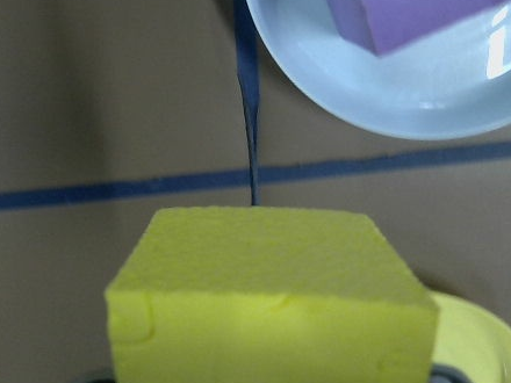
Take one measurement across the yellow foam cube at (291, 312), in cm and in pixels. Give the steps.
Actual span ≈ 6.3 cm
Edges: (107, 312), (438, 312)
Span in the image = 438 − 107 = 331 px
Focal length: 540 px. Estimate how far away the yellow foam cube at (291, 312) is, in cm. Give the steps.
Distance from the camera = focal length × actual span ÷ span in the image = 540 × 6.3 ÷ 331 = 10.3 cm
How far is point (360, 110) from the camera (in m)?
0.262
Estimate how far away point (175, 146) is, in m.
0.274
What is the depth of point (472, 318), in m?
0.299
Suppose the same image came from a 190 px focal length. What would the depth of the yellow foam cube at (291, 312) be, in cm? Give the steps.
Distance from the camera = focal length × actual span ÷ span in the image = 190 × 6.3 ÷ 331 = 3.6 cm
